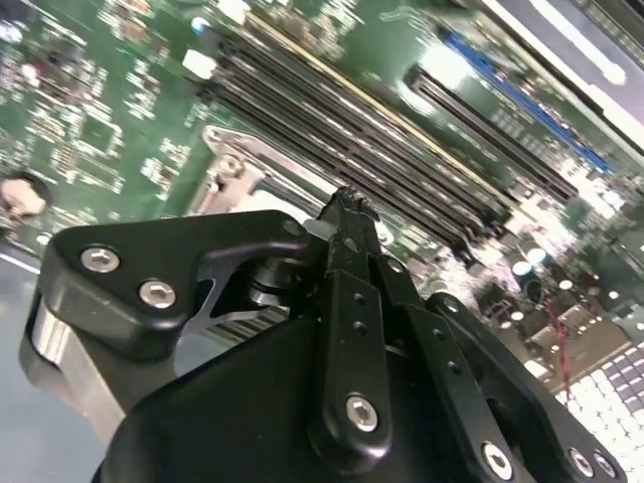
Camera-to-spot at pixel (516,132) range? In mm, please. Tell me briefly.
169 mm or so.
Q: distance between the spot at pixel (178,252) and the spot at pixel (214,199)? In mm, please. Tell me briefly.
110 mm
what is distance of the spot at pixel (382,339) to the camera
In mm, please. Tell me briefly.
Depth: 83 mm.
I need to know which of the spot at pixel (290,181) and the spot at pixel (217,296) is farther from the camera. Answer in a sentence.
The spot at pixel (290,181) is more distant.
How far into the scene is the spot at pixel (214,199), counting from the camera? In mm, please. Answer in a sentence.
The spot at pixel (214,199) sits about 188 mm away.
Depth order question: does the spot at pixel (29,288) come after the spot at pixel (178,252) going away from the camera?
Yes
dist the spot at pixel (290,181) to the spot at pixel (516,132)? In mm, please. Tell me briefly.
100 mm
